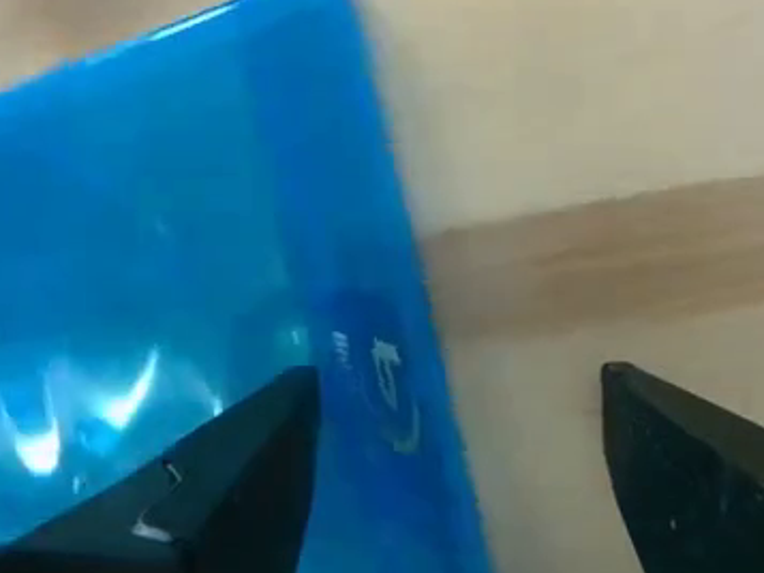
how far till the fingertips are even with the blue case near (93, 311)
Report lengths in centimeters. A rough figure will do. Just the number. 3
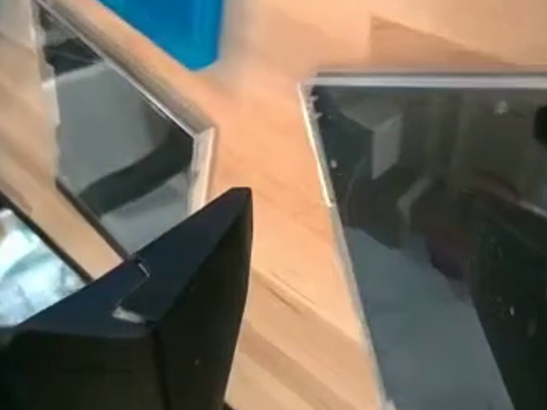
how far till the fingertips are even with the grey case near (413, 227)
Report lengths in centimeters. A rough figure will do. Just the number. 5
